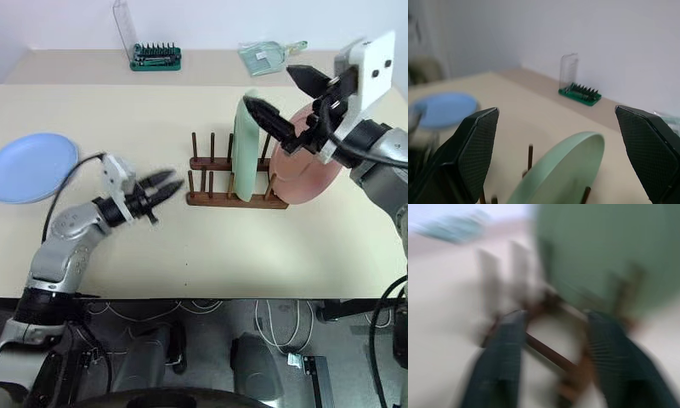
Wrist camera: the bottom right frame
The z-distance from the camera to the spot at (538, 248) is 0.239m.
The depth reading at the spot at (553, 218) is 0.211m.
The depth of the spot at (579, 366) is 0.159m.
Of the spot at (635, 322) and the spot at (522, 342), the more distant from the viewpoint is the spot at (635, 322).
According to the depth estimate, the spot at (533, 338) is 0.189m from the camera.
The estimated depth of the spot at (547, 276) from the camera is 0.249m.
